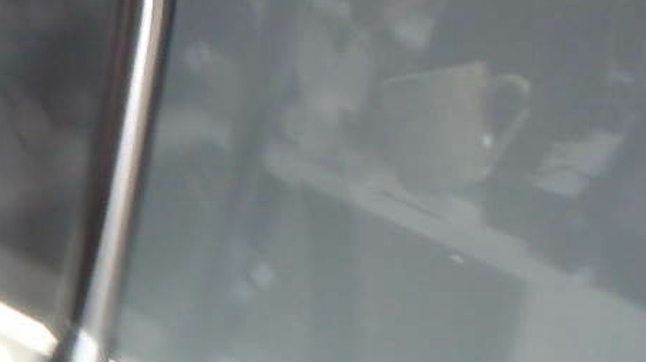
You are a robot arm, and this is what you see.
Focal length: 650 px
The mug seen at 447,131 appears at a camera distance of 30.1 centimetres.
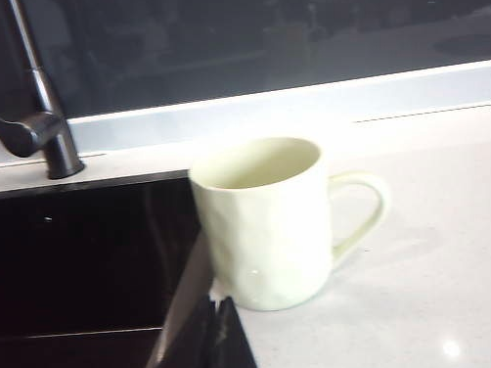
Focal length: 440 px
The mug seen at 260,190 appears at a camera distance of 24.9 centimetres.
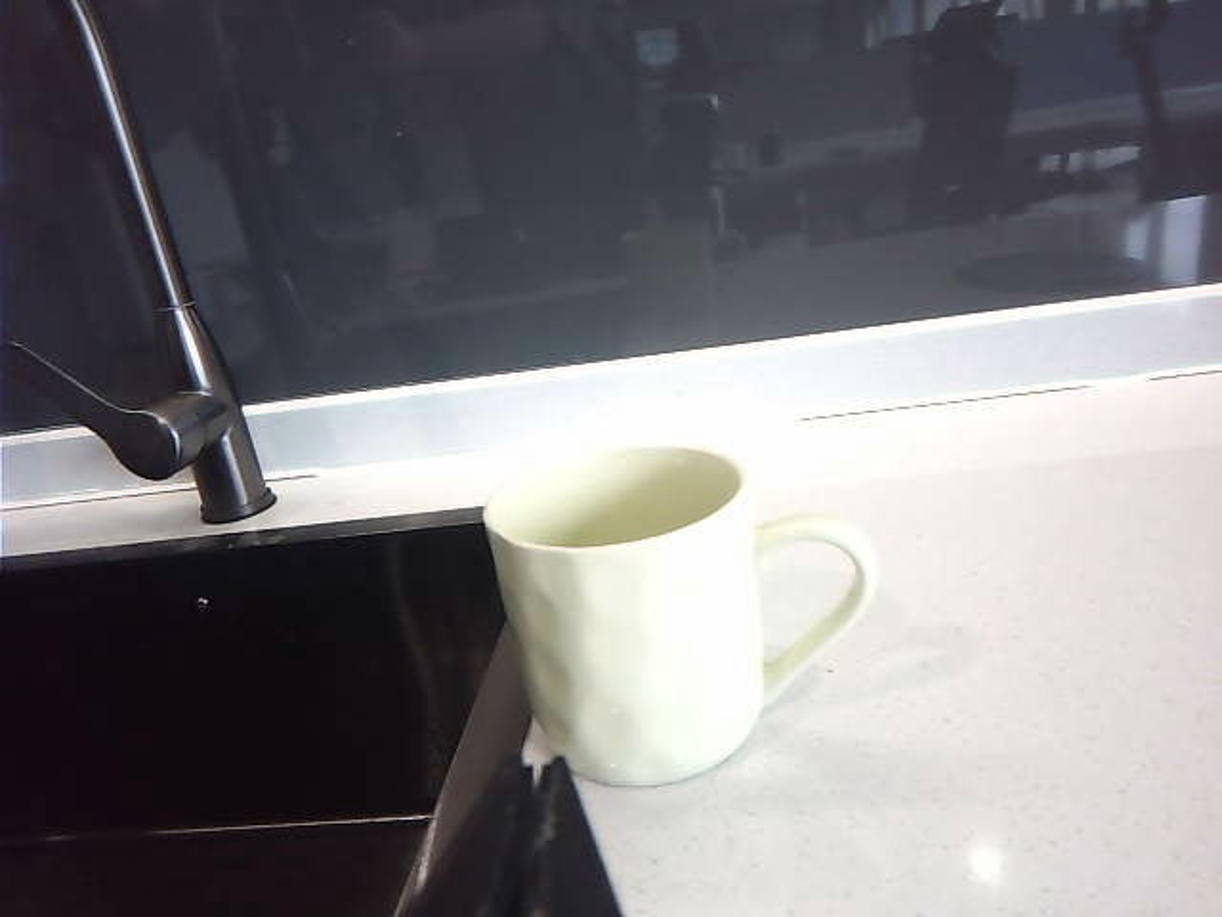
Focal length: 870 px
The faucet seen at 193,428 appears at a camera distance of 53.1 centimetres.
